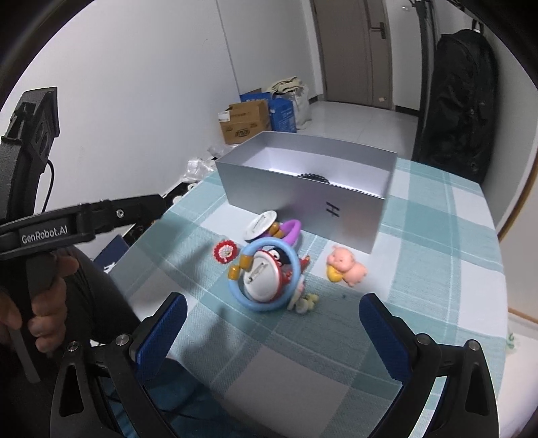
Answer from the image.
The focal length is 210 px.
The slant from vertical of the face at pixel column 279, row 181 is 1°.
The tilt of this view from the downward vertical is 48°.
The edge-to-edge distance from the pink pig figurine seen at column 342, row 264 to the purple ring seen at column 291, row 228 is 27 mm.
